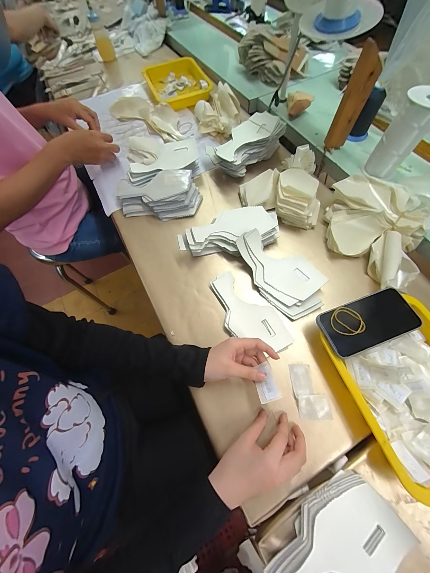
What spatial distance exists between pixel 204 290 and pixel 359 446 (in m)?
0.37

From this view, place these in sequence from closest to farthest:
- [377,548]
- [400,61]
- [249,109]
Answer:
[377,548], [400,61], [249,109]

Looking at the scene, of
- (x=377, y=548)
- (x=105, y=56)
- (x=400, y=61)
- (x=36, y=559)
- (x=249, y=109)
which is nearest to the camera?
(x=36, y=559)

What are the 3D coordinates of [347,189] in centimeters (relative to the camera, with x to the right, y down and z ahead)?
(30.2, -22.1, 47.2)

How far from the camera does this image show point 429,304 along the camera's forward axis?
1.330ft

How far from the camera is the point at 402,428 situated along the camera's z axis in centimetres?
32.7

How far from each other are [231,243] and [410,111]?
1.377ft

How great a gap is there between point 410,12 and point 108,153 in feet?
2.58

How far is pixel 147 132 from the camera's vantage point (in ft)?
2.15

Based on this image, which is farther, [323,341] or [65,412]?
[323,341]

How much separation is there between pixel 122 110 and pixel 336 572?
3.595ft

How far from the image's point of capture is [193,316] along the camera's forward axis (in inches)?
17.13

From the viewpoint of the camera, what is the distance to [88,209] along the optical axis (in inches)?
28.27

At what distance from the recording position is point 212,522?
0.933 ft

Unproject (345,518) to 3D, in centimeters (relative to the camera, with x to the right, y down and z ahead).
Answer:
(17.2, 30.4, 28.5)

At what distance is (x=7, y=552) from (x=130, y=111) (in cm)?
91.9

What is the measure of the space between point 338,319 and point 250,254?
0.20 m

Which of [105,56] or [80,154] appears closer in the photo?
[80,154]

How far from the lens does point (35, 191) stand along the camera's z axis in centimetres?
50.5

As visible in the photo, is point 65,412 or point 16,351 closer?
point 16,351

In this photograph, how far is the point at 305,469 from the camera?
329 mm

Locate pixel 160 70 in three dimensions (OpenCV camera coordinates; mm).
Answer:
(-190, -766, 730)

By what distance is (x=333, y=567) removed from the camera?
0.27 m
